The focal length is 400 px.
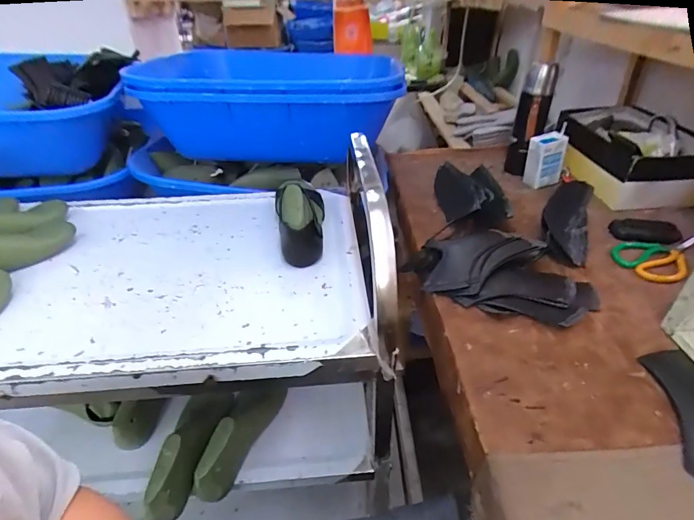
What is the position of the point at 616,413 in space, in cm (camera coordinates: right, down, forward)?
(29.7, 16.9, 44.2)

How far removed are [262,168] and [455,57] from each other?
3.173 ft

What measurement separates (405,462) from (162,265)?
0.703 metres

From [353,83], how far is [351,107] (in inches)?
1.93

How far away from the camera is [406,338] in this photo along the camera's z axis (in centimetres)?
113.9

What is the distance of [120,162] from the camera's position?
101.2 cm

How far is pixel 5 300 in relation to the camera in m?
0.559

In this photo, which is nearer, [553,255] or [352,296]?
[352,296]

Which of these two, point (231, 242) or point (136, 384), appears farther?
point (231, 242)

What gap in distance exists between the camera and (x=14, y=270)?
1.981ft

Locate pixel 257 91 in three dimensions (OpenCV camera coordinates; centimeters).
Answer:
(-16.7, -31.6, 74.8)

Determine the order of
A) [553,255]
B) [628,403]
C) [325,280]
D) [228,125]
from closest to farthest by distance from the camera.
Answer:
[628,403]
[325,280]
[553,255]
[228,125]

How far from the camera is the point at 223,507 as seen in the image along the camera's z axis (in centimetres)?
66.6

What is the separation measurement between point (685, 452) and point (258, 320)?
0.487 m

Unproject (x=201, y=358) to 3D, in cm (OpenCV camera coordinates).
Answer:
(-17.2, 11.6, 47.0)

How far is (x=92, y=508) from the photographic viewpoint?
32.6 cm

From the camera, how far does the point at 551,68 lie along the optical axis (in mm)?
801

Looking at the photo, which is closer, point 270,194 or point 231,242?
point 231,242

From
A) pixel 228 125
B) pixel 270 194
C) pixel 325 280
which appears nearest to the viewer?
pixel 325 280

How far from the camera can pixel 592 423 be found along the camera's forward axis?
1.421 feet

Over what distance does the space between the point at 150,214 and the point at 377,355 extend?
54.9 cm

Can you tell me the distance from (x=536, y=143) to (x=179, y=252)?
735 millimetres

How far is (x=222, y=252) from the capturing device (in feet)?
2.149
